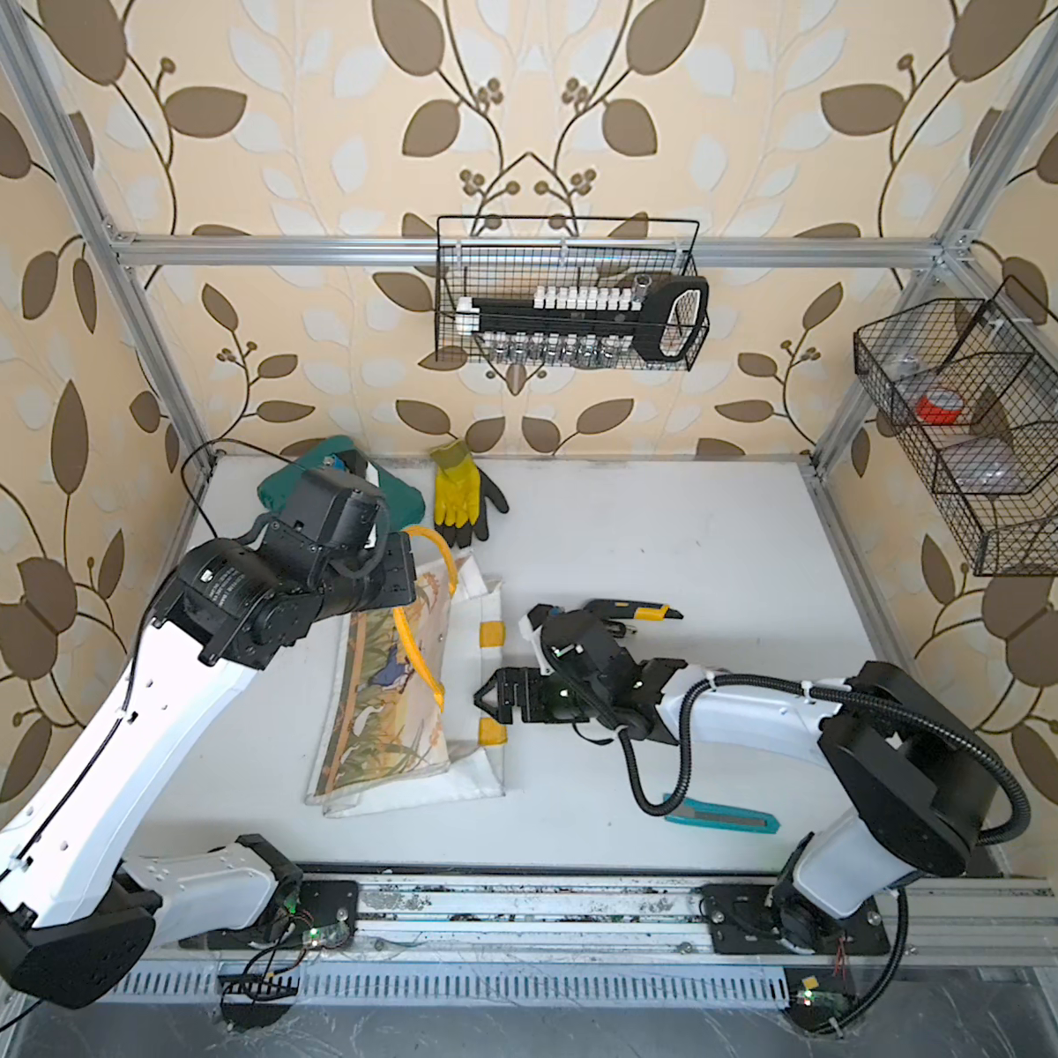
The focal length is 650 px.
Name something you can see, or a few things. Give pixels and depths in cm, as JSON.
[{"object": "red item in basket", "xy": [940, 407], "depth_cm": 81.9}, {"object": "black socket set holder", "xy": [663, 316], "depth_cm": 84.8}]
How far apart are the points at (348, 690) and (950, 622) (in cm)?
87.7
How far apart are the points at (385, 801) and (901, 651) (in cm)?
82.6
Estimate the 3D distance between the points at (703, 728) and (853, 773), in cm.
15.8
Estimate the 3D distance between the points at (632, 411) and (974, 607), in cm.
59.1
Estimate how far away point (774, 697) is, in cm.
54.2
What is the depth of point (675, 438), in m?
1.227
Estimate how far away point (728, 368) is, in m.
1.111
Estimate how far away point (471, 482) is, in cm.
116.4
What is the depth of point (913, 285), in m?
0.970
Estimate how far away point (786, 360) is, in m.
1.092
